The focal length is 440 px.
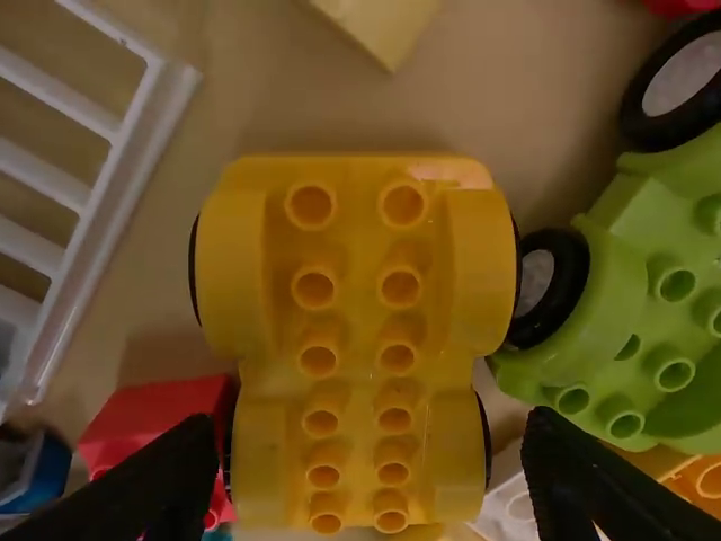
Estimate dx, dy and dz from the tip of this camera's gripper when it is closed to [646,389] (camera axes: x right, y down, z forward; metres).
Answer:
(0.063, -0.008, 0.006)

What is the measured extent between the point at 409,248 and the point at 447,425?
0.037m

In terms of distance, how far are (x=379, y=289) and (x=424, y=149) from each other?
1.45 inches

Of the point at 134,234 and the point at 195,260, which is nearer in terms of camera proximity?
the point at 195,260

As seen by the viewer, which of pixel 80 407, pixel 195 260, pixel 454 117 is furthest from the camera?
pixel 80 407

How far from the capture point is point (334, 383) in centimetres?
9.0

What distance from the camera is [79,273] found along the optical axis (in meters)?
0.097

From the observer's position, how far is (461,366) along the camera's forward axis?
90 millimetres

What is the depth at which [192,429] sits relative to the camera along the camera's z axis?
3.22 inches

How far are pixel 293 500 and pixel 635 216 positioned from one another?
8.9cm

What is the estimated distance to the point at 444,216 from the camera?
0.079 m

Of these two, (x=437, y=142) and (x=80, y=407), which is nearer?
(x=437, y=142)

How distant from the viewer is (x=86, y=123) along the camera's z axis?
0.275 ft

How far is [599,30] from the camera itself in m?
0.090

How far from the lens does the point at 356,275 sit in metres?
0.083

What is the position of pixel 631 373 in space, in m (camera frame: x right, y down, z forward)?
(0.059, 0.022, 0.098)

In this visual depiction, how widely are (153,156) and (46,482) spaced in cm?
9.4

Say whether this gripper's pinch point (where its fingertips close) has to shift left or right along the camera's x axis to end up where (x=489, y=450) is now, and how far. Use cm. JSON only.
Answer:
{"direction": "right", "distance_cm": 2.5}

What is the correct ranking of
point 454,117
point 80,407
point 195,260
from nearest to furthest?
point 195,260, point 454,117, point 80,407

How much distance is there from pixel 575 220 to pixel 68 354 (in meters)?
0.131

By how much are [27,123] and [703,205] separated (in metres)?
0.138

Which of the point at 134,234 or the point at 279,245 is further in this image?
the point at 134,234

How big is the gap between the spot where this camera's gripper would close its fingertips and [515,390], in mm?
33

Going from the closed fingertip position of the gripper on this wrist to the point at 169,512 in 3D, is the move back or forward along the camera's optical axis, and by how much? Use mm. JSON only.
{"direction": "back", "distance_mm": 18}

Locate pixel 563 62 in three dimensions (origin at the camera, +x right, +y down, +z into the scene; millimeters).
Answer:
(41, -45, 93)

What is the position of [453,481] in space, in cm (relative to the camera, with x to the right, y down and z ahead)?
(1.7, 4.1, 8.8)

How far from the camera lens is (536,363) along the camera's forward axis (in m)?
0.089
